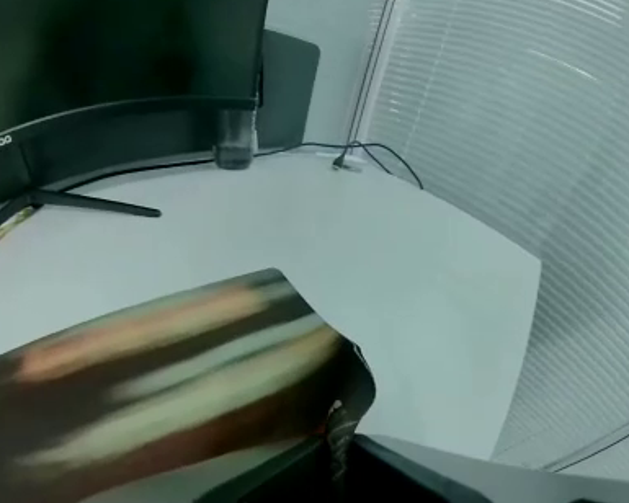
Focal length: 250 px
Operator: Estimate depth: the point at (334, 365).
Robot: Depth: 0.139 m.
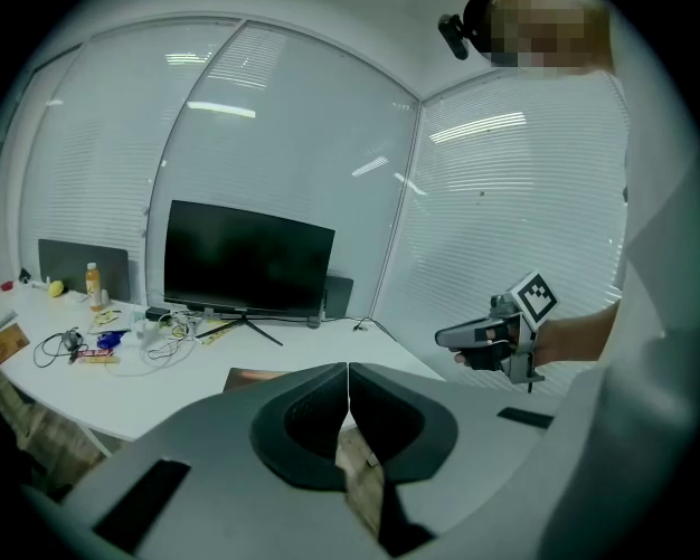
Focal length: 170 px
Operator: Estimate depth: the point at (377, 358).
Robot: Depth: 0.657 m.
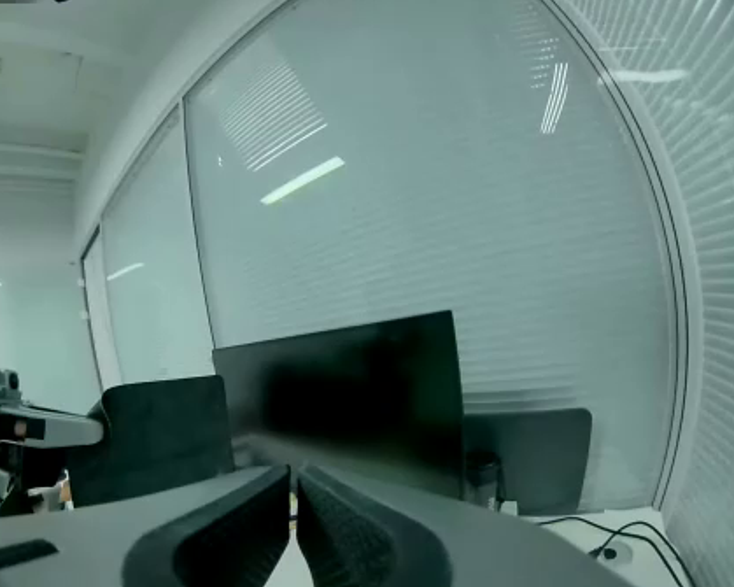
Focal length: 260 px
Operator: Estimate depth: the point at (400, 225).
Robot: Depth: 0.592 m.
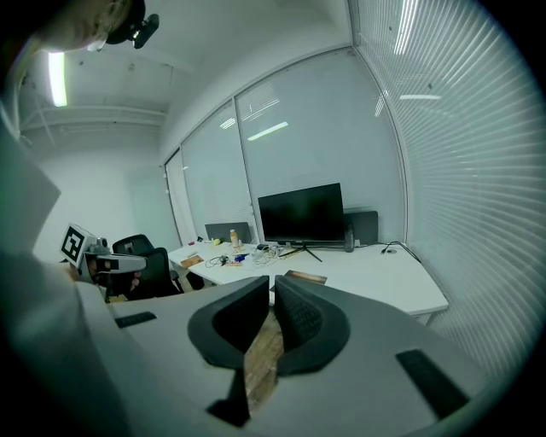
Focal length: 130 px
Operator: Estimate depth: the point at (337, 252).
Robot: Depth: 0.830 m.
